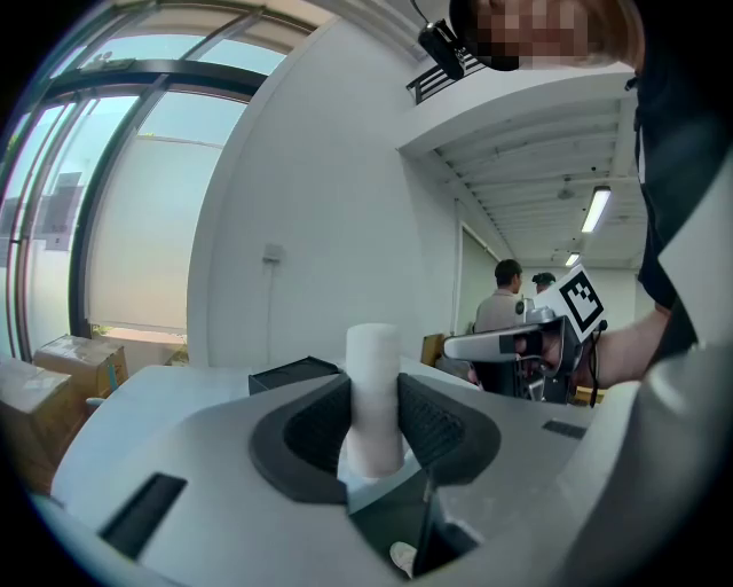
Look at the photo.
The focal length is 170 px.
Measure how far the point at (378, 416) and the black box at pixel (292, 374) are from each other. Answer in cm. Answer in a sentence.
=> The estimated distance from the black box at pixel (292, 374) to the point at (378, 416) is 50 centimetres.
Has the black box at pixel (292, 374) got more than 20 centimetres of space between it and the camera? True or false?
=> True.
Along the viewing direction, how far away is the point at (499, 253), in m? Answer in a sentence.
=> Along the camera's viewing axis, the point at (499, 253) is 3.62 metres out.
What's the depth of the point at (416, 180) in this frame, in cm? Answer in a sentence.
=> In this image, the depth of the point at (416, 180) is roughly 146 centimetres.
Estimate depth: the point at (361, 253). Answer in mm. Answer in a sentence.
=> The point at (361, 253) is at a depth of 1115 millimetres.
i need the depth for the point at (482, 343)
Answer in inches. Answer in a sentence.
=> The camera is separated from the point at (482, 343) by 6 inches.
